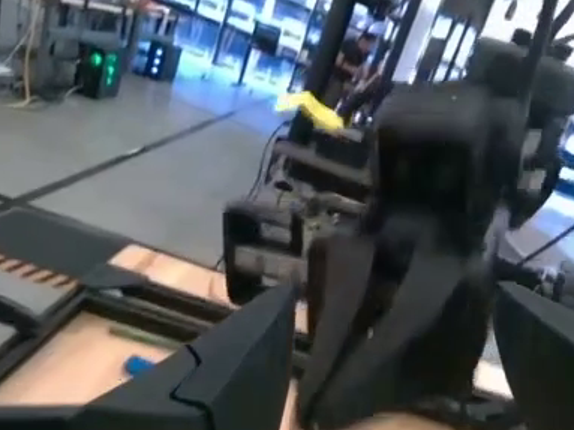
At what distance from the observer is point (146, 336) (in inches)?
21.95

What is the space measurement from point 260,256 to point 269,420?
16.9 centimetres

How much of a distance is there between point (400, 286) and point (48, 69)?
461.6cm

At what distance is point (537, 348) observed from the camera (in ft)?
0.263

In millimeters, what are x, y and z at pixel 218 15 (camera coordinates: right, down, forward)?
(-674, -2010, 5049)

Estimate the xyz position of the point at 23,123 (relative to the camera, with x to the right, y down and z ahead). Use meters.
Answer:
(-1.768, -0.619, 3.556)

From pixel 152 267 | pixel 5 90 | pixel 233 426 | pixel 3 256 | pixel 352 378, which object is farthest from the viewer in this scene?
pixel 5 90

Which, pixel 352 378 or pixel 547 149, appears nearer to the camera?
pixel 352 378

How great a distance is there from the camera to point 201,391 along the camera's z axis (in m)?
0.062

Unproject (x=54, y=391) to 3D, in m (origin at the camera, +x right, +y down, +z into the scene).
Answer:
(-0.204, 0.157, 0.457)

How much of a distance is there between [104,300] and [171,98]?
205.64 inches

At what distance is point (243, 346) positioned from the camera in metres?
0.076

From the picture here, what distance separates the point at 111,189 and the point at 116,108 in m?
1.920

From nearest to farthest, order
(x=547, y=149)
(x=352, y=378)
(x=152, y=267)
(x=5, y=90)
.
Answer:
(x=352, y=378)
(x=547, y=149)
(x=152, y=267)
(x=5, y=90)

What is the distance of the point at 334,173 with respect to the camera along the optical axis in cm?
97.9

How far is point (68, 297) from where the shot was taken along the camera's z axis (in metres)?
0.555

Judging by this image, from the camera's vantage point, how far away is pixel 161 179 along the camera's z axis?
340.1 centimetres

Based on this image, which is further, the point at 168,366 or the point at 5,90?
the point at 5,90

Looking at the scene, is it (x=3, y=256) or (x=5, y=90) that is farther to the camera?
(x=5, y=90)

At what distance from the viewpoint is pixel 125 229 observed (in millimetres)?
2610

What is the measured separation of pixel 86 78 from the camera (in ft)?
14.980

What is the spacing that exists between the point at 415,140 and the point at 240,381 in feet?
0.492

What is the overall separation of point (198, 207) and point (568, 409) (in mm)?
3149
